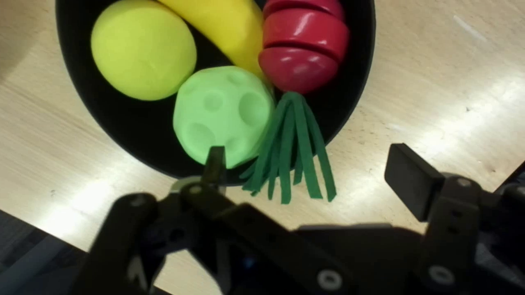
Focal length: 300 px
Were the wrist camera rolled upside down about its lens axis, would the dimpled light green ball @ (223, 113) show up to the left or right of the red radish-like toy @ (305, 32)?
Right.
Suppose an object were set at the exact midpoint of the dimpled light green ball and the red radish-like toy. Would it show up left of the dimpled light green ball in the image?
No.
